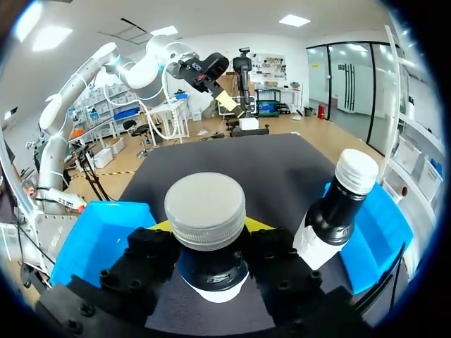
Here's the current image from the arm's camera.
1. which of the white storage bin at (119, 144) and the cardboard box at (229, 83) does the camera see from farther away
the cardboard box
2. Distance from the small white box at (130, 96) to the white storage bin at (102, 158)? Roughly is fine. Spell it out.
two hundred fourteen centimetres
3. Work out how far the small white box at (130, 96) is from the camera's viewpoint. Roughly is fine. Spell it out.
three hundred twenty-six centimetres
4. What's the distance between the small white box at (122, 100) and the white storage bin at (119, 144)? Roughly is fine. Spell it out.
one hundred sixty-eight centimetres
